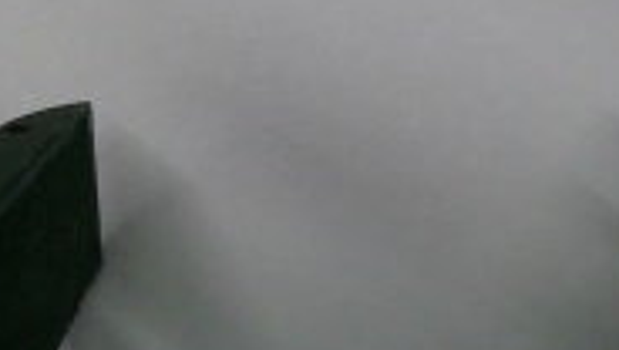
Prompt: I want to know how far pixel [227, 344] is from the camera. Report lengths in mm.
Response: The camera depth at pixel [227, 344] is 99 mm.

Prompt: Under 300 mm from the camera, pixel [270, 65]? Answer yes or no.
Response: Yes.

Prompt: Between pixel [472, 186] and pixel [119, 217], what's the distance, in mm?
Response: The estimated distance from pixel [119, 217] to pixel [472, 186] is 51 mm.

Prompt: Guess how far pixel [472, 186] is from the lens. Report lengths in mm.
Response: The camera depth at pixel [472, 186] is 108 mm.

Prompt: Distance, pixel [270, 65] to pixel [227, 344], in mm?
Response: Straight-line distance, pixel [270, 65] to pixel [227, 344]: 43 mm.

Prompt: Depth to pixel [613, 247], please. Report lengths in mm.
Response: The camera sees pixel [613, 247] at a depth of 105 mm.

